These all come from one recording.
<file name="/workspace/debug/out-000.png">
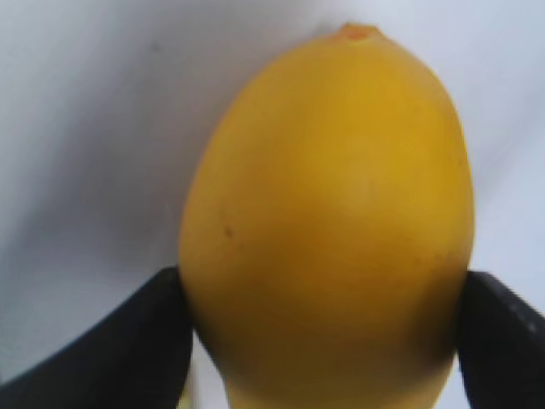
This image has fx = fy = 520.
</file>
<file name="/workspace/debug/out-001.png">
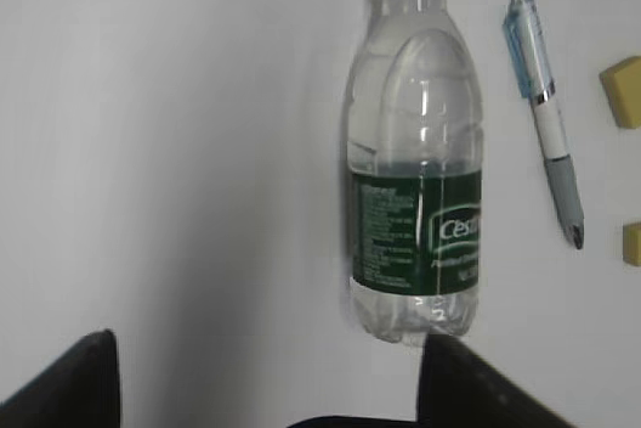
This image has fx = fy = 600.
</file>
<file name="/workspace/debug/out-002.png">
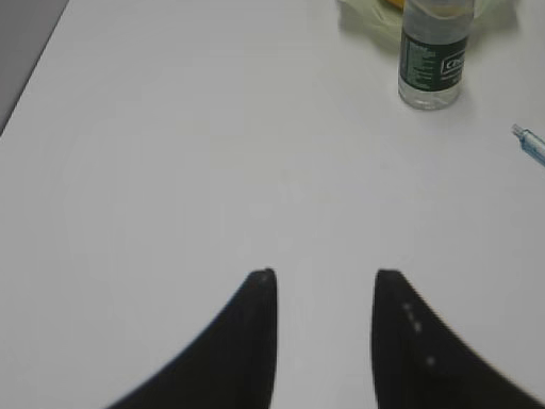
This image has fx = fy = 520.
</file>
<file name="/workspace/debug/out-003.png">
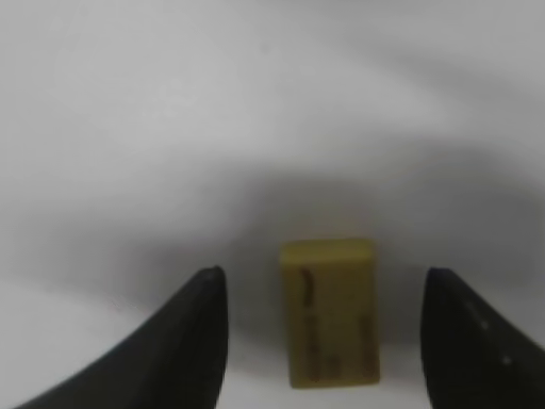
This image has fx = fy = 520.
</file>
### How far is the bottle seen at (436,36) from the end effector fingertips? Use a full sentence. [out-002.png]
The straight-line distance between the gripper tips and the bottle seen at (436,36) is 36.3 cm.

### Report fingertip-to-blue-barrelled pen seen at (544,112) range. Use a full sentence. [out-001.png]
Measured from the fingertips, the blue-barrelled pen seen at (544,112) is 24.8 cm away.

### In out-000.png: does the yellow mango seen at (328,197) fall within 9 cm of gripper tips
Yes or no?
yes

